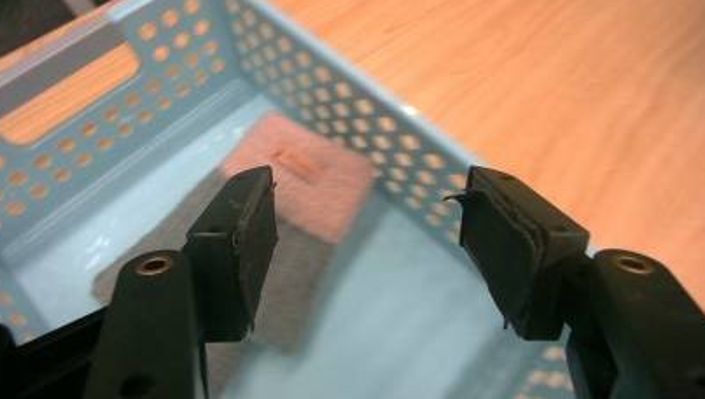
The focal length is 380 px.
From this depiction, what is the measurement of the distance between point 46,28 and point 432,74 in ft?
5.18

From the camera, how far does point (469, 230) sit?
0.11 metres

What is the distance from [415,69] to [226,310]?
0.867ft

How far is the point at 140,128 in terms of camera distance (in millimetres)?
244

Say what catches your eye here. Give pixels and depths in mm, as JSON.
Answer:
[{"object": "grey cloth", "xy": [280, 282], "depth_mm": 205}, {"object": "pink cloth", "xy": [312, 174], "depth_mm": 212}]

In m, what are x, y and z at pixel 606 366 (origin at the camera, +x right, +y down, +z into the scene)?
(0.044, 0.029, 0.067)

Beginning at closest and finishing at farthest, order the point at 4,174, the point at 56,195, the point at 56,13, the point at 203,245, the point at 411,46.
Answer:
the point at 203,245
the point at 4,174
the point at 56,195
the point at 411,46
the point at 56,13

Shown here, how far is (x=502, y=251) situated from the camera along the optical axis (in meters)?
0.09

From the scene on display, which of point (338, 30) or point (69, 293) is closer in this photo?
point (69, 293)

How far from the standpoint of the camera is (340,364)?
0.683ft

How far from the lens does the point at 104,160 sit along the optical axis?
0.24m

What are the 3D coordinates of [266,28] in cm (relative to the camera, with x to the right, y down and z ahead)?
(-4.7, -9.4, 20.9)

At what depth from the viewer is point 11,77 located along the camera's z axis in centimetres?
17.6

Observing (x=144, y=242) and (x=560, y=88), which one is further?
(x=560, y=88)

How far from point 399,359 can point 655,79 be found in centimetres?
29.3

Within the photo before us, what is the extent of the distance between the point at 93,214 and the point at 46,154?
0.05m

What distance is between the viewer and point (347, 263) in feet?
0.76

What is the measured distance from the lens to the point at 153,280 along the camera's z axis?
0.07 meters
